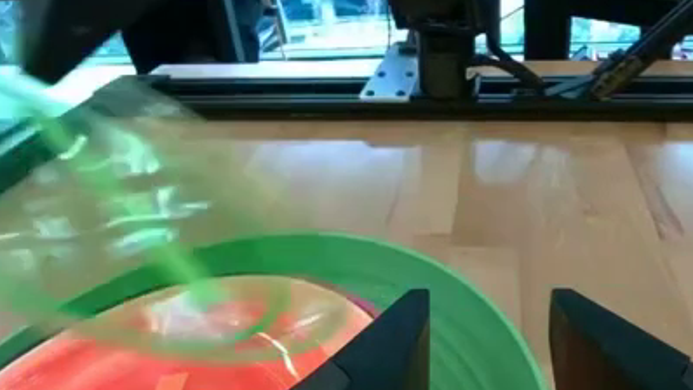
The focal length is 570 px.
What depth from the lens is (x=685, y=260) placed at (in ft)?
1.090

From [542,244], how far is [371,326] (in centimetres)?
31.0

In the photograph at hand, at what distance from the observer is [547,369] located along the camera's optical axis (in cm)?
27.4

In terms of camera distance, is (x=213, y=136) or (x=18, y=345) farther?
(x=213, y=136)

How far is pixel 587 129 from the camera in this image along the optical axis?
50.1 cm

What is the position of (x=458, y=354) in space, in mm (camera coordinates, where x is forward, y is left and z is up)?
(252, -52, -73)

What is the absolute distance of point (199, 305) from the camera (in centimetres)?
26.3

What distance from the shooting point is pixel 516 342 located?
22.8cm

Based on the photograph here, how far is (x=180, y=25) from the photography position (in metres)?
2.174

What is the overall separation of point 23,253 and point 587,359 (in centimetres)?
45.0

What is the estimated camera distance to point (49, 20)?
0.735 feet

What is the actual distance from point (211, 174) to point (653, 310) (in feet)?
1.212

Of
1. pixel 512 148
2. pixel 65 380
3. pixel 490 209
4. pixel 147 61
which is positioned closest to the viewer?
pixel 65 380

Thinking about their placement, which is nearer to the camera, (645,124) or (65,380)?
(65,380)

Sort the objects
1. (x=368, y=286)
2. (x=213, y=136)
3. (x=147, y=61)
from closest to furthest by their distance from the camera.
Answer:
(x=368, y=286) < (x=213, y=136) < (x=147, y=61)

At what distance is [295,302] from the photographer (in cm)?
25.7

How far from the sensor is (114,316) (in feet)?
0.863

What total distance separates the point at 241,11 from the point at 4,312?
78.95 inches

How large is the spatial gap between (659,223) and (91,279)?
390 millimetres

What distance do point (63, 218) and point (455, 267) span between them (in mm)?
314

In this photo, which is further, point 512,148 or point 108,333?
point 512,148

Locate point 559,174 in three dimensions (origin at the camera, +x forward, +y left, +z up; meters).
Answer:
(0.440, -0.174, 0.017)

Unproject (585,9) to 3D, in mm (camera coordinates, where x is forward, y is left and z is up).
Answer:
(762, -338, 263)
